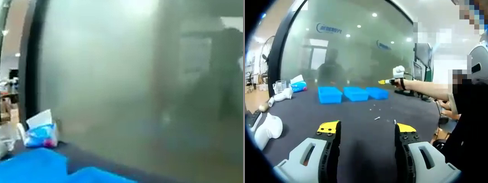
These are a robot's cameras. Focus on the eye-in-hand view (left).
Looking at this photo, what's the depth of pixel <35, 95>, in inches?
~32.1 in
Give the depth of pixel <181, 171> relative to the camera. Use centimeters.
~37.5 cm
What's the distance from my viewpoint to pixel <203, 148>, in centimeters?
~34.0 cm
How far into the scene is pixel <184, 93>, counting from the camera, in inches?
~14.4 in
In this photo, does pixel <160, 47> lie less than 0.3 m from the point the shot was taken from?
no
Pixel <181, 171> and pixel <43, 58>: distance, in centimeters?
~68.9 cm
